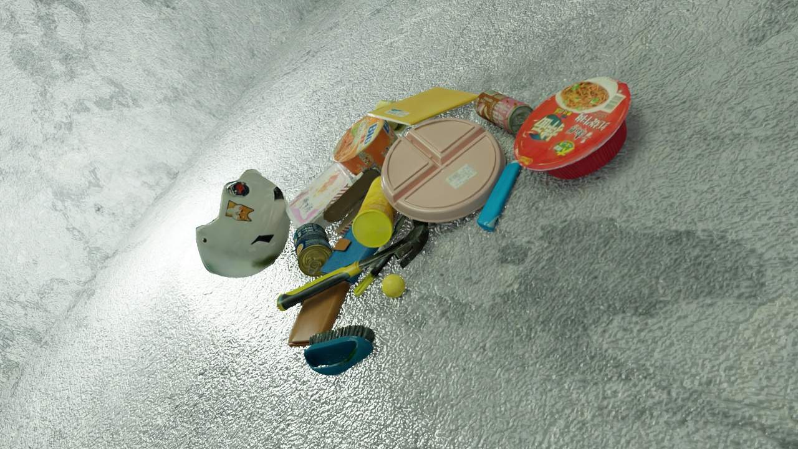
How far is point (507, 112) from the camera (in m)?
1.060
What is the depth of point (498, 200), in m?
0.955
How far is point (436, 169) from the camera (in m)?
1.018
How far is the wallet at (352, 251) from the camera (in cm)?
114.1
